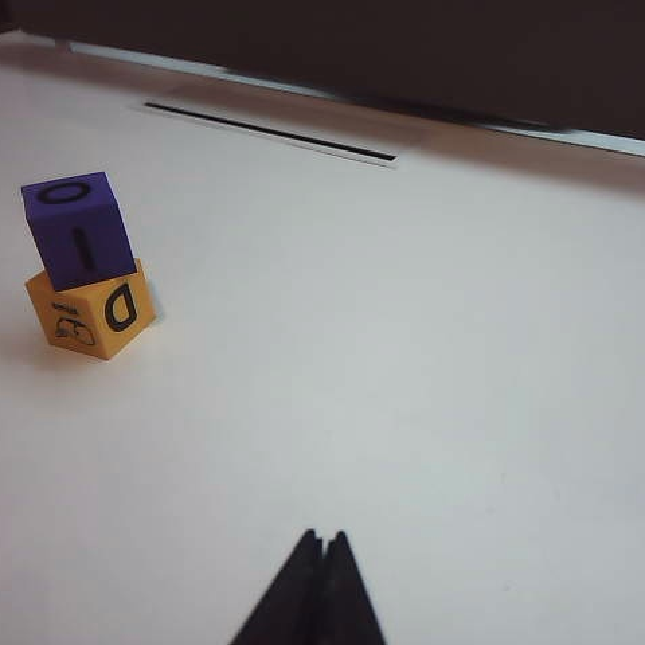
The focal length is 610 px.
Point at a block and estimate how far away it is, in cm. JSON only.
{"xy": [74, 221], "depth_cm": 36.8}
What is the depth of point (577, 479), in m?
0.336
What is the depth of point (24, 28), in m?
1.011
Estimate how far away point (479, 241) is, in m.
0.543
